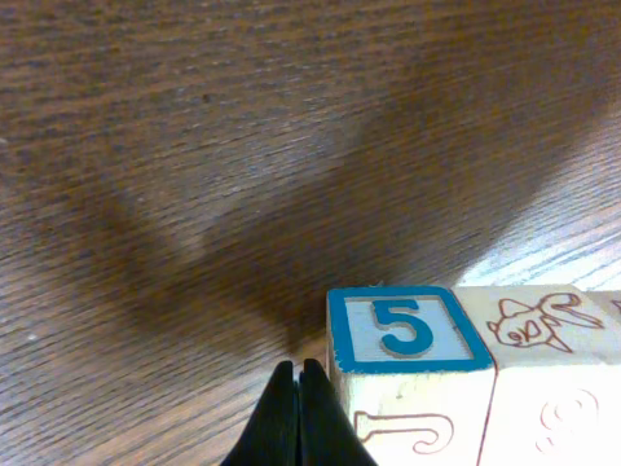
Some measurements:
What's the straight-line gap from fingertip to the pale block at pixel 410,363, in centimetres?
2.9 centimetres.

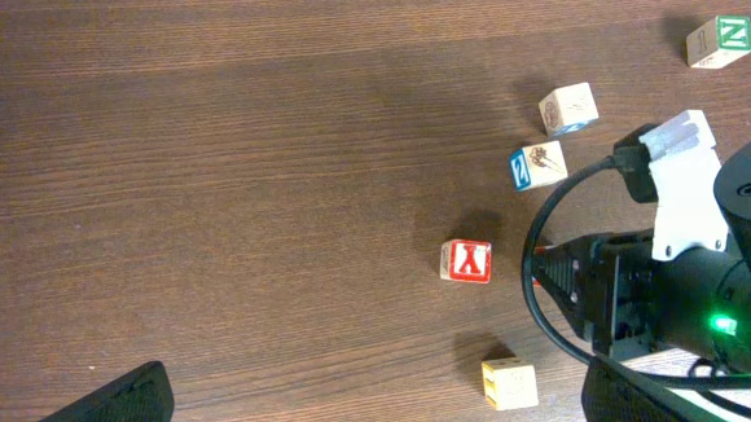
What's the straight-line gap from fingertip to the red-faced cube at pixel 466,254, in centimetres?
22.7 centimetres.

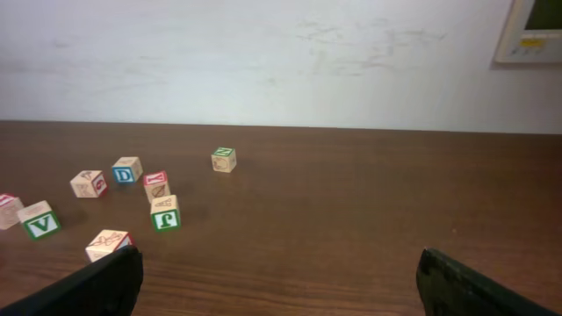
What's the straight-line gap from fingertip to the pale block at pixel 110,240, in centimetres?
27.4 centimetres.

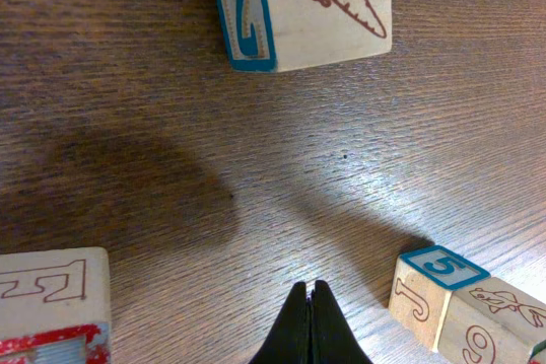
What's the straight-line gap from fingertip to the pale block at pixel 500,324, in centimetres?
6.9 centimetres.

